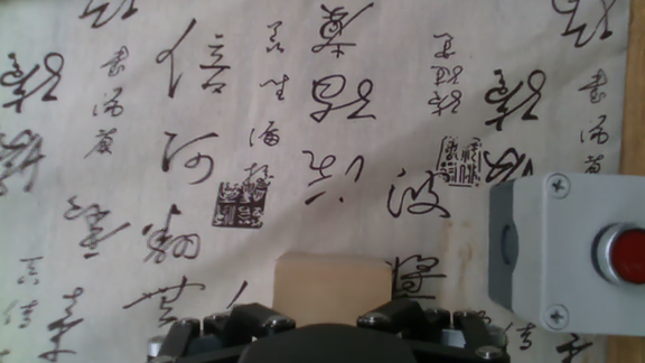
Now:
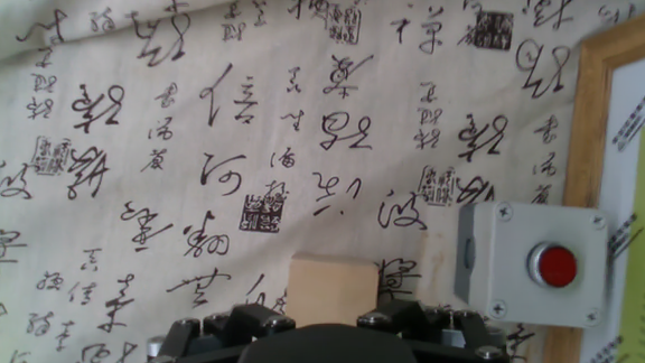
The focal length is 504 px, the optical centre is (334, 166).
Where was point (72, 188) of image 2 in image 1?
[0, 182]
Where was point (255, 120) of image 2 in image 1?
[228, 88]
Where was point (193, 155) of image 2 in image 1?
[150, 134]
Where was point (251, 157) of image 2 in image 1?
[224, 135]
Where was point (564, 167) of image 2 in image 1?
[619, 133]
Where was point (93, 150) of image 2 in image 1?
[26, 134]
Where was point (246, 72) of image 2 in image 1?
[215, 29]
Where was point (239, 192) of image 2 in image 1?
[210, 179]
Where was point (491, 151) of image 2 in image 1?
[526, 116]
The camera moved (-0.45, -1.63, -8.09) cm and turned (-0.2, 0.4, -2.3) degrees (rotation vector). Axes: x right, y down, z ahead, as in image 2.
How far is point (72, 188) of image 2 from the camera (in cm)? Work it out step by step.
In image 1: (0, 182)
Lens distortion: small
Corrected for the turn = (0, 182) rotated by (0.2, -0.4, 2.3) degrees = (-5, 167)
Shift in x = -5 − 72 = -77 px
Pixels from centre = -5 − 334 = -339 px
Depth = (focal length × move right − pixels from centre × move ahead) ÷ shift = (504 × (-0.45) − (-339) × (-8.09)) ÷ (-77) = (-226.8 − 2742.51) ÷ (-77) = -2969.31 ÷ (-77) = 38.6 cm
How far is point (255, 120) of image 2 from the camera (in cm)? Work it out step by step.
In image 1: (228, 88)
Lens distortion: small
Corrected for the turn = (228, 88) rotated by (0.2, -0.4, 2.3) degrees = (228, 82)
Shift in y = 82 − 120 = -38 px
Pixels from centre = 82 − 166 = -84 px
Depth = (focal length × move down − pixels from centre × move ahead) ÷ shift = (504 × (-1.63) − (-84) × (-8.09)) ÷ (-38) = (-821.52 − 679.56) ÷ (-38) = -1501.08 ÷ (-38) = 39.5 cm
